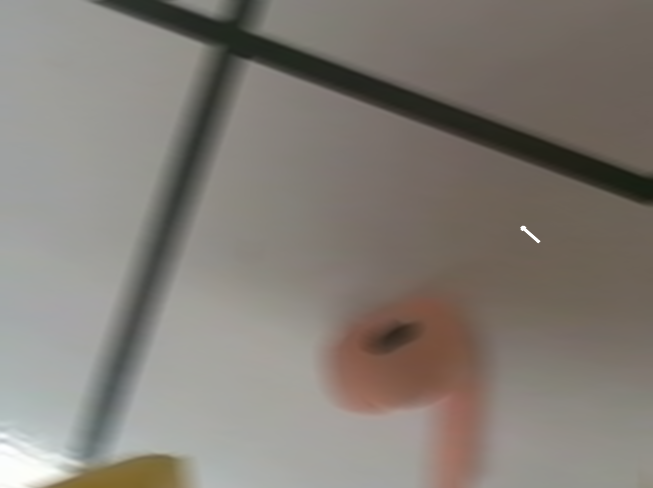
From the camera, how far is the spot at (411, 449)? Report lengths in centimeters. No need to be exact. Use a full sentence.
Relative to the camera, the spot at (411, 449) sits at a depth of 15 cm.

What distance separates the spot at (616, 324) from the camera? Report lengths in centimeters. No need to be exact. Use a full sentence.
In this image, the depth of the spot at (616, 324) is roughly 14 cm.

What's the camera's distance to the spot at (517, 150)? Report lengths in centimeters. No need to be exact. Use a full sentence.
The camera is separated from the spot at (517, 150) by 14 cm.

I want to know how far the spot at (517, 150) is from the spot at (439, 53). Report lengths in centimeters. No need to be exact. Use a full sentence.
The actual distance between the spot at (517, 150) and the spot at (439, 53) is close to 2 cm.

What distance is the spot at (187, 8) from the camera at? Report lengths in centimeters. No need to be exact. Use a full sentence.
From the lens, the spot at (187, 8) is about 14 cm away.

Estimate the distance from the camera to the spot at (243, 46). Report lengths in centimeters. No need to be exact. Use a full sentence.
The photo places the spot at (243, 46) at a depth of 14 cm.

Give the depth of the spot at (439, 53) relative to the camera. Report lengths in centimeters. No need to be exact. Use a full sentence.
From the viewpoint of this photo, the spot at (439, 53) is 14 cm away.

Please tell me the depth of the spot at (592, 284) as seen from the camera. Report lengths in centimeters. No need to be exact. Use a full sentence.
The spot at (592, 284) appears at a camera distance of 14 cm.

